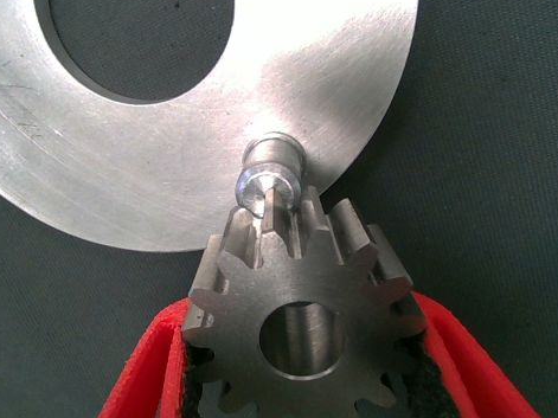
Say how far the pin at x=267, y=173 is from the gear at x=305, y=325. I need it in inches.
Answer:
1.2 in.
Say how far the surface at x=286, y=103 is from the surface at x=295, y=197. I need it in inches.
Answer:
1.2 in.
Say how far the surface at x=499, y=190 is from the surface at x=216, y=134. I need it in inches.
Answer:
3.1 in.
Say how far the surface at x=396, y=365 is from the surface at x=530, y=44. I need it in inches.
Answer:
3.4 in.
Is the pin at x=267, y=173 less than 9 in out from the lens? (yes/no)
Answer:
Yes.
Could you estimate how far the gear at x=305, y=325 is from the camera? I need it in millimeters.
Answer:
89 mm.
